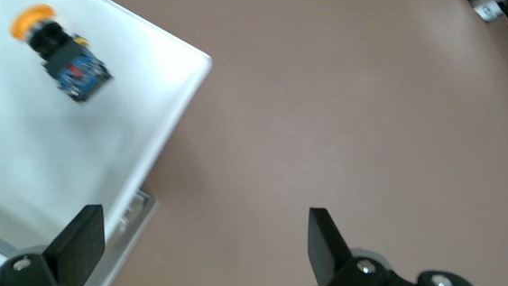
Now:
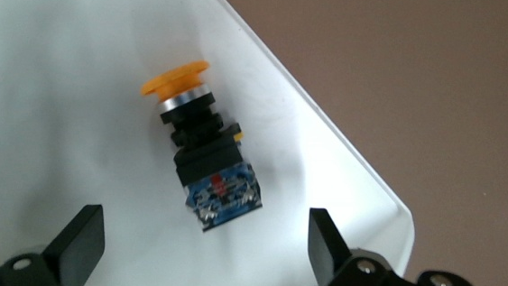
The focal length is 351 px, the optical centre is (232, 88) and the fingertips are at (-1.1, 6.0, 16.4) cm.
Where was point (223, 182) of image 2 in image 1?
[75, 67]
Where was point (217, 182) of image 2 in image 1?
[71, 68]
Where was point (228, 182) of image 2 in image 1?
[78, 66]
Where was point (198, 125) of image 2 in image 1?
[50, 40]
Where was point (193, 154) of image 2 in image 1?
[52, 57]
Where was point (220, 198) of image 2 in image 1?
[77, 77]
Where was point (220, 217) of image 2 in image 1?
[83, 90]
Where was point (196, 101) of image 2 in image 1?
[44, 27]
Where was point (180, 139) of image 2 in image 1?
[43, 53]
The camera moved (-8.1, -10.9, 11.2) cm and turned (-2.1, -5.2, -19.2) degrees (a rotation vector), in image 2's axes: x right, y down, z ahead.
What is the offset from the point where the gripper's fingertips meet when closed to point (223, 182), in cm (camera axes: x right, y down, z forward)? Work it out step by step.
Match in image 1: (75, 67)
Lens distortion: small
Corrected for the turn = (75, 67) rotated by (2.1, 5.2, 19.2) degrees = (128, 11)
Shift in y = 11 - 182 = -171 px
Pixels from centre = 11 - 88 = -77 px
Depth = (focal length · move down - pixels from centre · move ahead) / shift = (351 · (-10.9) - (-77) · 11.2) / (-171) = (-3825.9 - (-862.4)) / (-171) = -2963.5 / (-171) = 17.3 cm
Right of the camera = (x - centre x) · depth / focal length = (223 - 232) · 17.3 / 351 = -0.4 cm
Down from the camera = (y - centre y) · depth / focal length = (182 - 88) · 17.3 / 351 = 4.6 cm
From the fingertips = (right, down, depth) - fingertips = (-0.4, 4.6, 17.3) - (-1.1, 6.0, 16.4) = (0.7, -1.4, 0.9) cm
Would closing now pinch that exact spot? maybe
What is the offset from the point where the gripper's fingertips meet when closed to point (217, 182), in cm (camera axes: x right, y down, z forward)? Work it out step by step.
Match in image 1: (71, 68)
Lens distortion: small
Corrected for the turn = (71, 68) rotated by (2.1, 5.2, 19.2) degrees = (124, 11)
Shift in y = 11 - 182 = -171 px
Pixels from centre = 11 - 88 = -77 px
Depth = (focal length · move down - pixels from centre · move ahead) / shift = (351 · (-10.9) - (-77) · 11.2) / (-171) = (-3825.9 - (-862.4)) / (-171) = -2963.5 / (-171) = 17.3 cm
Right of the camera = (x - centre x) · depth / focal length = (217 - 232) · 17.3 / 351 = -0.7 cm
Down from the camera = (y - centre y) · depth / focal length = (182 - 88) · 17.3 / 351 = 4.6 cm
From the fingertips = (right, down, depth) - fingertips = (-0.7, 4.6, 17.3) - (-1.1, 6.0, 16.4) = (0.4, -1.4, 0.9) cm
Would closing now pinch that exact spot? maybe
